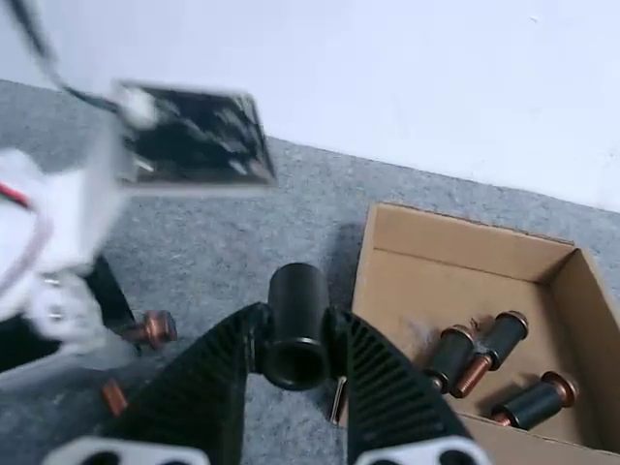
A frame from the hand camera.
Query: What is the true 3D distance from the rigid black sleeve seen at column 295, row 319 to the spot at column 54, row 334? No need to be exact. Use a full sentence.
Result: distance from the rigid black sleeve seen at column 295, row 319 to the spot at column 54, row 334 is roughly 9 cm
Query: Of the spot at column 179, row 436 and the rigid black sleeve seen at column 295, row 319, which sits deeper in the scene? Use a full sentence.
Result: Out of the spot at column 179, row 436 and the rigid black sleeve seen at column 295, row 319, the one further from the camera is the rigid black sleeve seen at column 295, row 319.
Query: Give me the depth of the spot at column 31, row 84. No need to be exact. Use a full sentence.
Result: Relative to the camera, the spot at column 31, row 84 sits at a depth of 50 cm.
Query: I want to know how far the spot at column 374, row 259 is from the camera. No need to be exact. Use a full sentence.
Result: The depth of the spot at column 374, row 259 is 33 cm.
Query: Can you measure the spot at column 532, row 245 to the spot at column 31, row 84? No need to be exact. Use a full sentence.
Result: Between the spot at column 532, row 245 and the spot at column 31, row 84, the distance is 54 cm.
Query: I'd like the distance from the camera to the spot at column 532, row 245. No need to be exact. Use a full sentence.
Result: Relative to the camera, the spot at column 532, row 245 sits at a depth of 31 cm.
